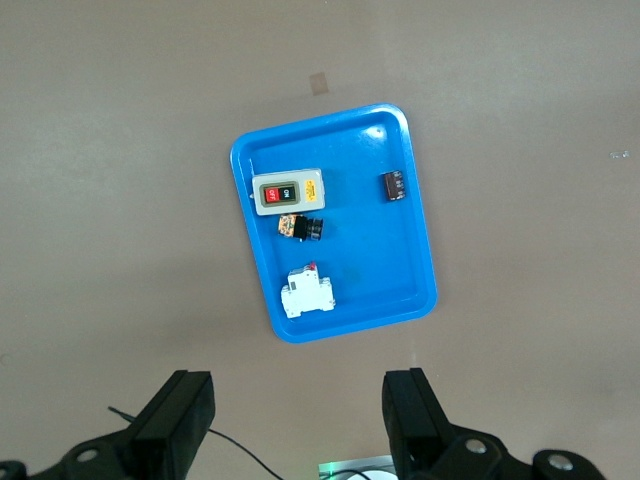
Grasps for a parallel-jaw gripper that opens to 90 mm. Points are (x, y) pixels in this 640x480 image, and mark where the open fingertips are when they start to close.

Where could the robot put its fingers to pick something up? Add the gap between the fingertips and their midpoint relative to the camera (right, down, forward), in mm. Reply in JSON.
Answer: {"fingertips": [[279, 292], [334, 281]], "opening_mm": 90, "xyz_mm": [-26, 68, 622]}

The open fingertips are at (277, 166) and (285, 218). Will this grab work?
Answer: Yes

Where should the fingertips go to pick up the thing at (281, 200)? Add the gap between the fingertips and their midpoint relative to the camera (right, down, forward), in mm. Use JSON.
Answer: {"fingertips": [[287, 164], [293, 217]], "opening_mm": 78, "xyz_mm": [-49, -79, 579]}

